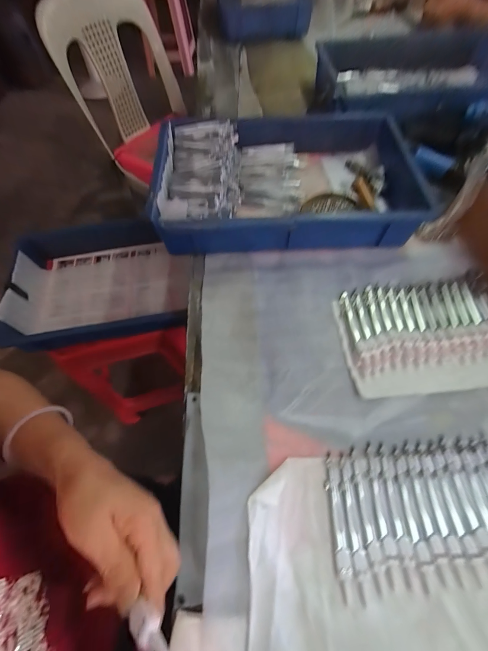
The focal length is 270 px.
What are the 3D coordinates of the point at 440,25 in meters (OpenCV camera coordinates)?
(0.509, -0.772, 0.737)

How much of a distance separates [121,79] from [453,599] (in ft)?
5.115

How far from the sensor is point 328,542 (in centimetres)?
26.5

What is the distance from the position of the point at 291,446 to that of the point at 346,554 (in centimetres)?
11.0

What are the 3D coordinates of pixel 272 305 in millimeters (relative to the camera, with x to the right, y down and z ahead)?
(42, -29, 404)

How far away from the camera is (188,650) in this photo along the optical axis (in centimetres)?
22.7

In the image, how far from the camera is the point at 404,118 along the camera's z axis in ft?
1.915

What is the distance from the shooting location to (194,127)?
1.720ft

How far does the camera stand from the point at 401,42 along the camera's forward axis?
0.734 metres

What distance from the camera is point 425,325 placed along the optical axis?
376mm

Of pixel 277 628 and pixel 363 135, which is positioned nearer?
pixel 277 628

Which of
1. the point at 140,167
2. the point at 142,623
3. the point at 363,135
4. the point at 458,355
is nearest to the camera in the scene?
the point at 142,623

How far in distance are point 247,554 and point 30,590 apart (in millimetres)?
174

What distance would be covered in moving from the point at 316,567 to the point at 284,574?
0.032m

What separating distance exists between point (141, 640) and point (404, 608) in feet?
0.784

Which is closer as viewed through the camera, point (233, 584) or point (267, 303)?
point (233, 584)

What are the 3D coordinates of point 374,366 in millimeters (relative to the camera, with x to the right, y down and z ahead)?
(169, 54, 350)

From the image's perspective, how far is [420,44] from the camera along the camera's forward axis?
736 millimetres

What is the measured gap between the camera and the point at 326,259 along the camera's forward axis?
453mm

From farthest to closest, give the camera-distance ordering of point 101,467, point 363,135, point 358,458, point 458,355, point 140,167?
point 140,167, point 363,135, point 458,355, point 358,458, point 101,467

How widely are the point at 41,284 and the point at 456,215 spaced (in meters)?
0.840

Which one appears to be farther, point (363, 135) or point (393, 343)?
point (363, 135)

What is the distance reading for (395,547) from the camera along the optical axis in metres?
0.260
